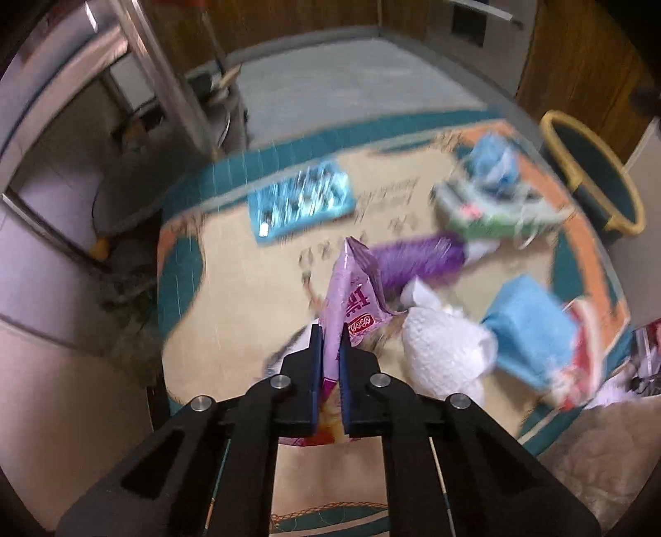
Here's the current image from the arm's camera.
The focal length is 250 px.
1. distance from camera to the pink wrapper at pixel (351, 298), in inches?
4.8 in
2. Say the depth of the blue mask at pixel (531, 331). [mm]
128 mm
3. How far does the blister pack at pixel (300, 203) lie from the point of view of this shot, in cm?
22.9 cm
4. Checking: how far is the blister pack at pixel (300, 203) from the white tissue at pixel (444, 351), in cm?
17.6 cm
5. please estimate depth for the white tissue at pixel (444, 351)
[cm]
12.0 cm
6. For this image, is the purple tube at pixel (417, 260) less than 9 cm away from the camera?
no
